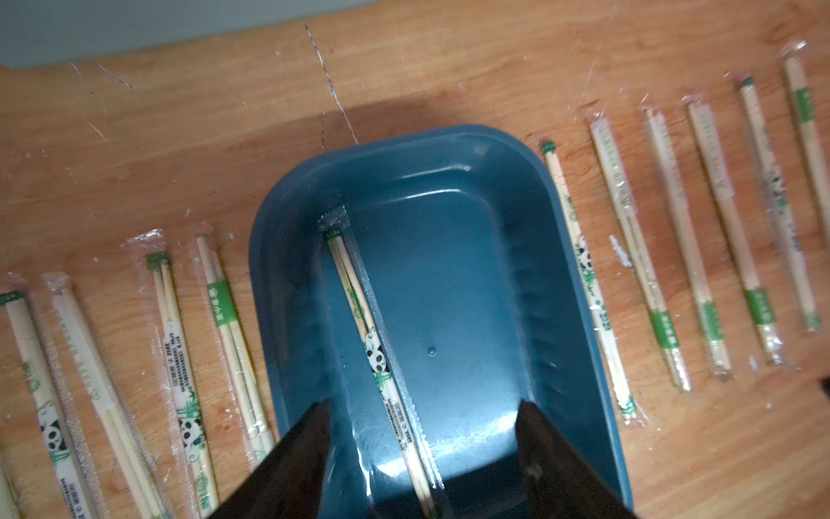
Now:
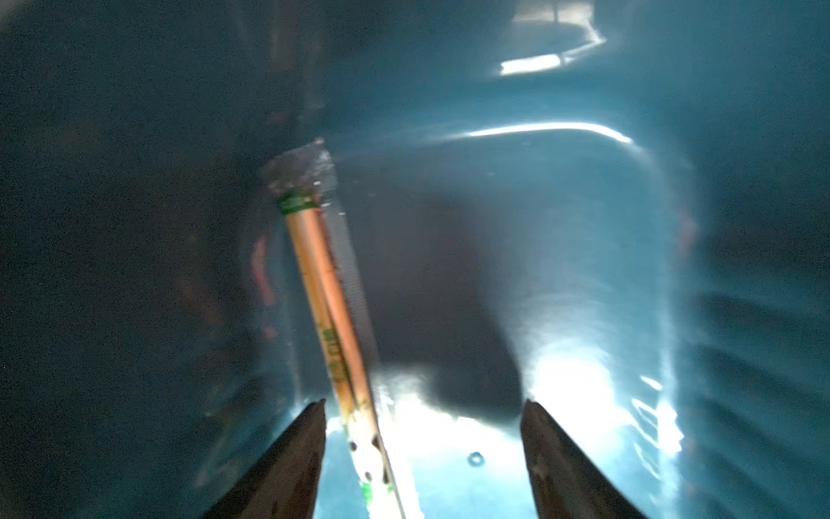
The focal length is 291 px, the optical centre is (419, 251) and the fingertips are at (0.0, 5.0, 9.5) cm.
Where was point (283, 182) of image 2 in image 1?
[327, 225]
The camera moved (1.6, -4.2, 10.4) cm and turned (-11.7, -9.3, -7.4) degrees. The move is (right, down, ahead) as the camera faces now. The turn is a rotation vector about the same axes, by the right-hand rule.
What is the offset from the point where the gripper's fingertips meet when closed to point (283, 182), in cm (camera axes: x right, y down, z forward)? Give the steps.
Same point in image 1: (327, 225)
Lens distortion: small
Without the rotation = (327, 225) rotated by (11.7, 9.3, 7.4) degrees = (382, 156)
Parallax in x = 382 - 283 = 99 px
Pixels from centre = 382 - 419 = -37 px
Depth = (focal length × move right - pixels from centre × move ahead) / parallax = (291 × 1.6 - (-37) × 10.4) / 99 = (465.6 - (-384.8)) / 99 = 850.4 / 99 = 8.6 cm
Right of the camera = (x - centre x) × depth / focal length = (283 - 419) × 8.6 / 291 = -4.0 cm
Down from the camera = (y - centre y) × depth / focal length = (182 - 251) × 8.6 / 291 = -2.0 cm
Offset = (right, down, depth) - fingertips = (-4.0, -2.0, 8.6) - (0.0, 5.0, 9.5) = (-4.0, -7.0, -0.9) cm
Would the fingertips close on that exact spot? no
